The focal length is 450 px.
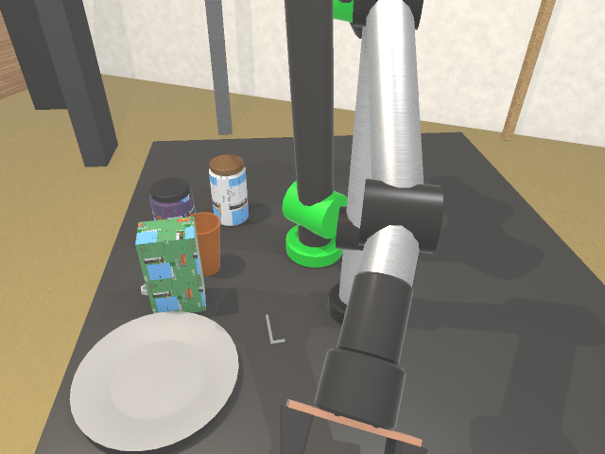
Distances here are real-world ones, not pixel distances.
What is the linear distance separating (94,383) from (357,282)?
1.567 ft

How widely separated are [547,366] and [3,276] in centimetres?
196.2

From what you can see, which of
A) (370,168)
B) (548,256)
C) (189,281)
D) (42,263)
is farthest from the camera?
(42,263)

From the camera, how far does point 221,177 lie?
931 millimetres

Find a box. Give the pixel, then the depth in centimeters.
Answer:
[171, 265], 72.4 centimeters

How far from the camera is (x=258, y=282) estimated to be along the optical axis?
0.862m

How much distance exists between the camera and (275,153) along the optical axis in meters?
1.302

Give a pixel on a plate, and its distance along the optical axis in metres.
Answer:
(154, 381), 0.677 metres

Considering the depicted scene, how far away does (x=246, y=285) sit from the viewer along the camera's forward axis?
85.5 cm

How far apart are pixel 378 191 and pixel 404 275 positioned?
0.272ft

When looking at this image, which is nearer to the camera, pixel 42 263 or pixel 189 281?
pixel 189 281

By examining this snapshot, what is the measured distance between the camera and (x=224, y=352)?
2.332 feet

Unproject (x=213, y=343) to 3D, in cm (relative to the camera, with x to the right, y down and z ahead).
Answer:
(-14.6, 19.0, 72.7)

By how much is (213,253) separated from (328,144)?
29.9 centimetres

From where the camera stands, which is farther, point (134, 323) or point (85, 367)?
point (134, 323)

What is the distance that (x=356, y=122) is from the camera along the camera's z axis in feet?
1.917

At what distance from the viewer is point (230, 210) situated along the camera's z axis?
977 millimetres

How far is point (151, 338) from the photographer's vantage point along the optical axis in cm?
74.0

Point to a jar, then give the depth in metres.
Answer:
[229, 189], 0.946 metres

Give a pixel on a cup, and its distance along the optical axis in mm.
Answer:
[208,241], 818 mm

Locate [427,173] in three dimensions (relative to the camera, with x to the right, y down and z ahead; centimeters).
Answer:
(34.3, -14.6, 122.0)
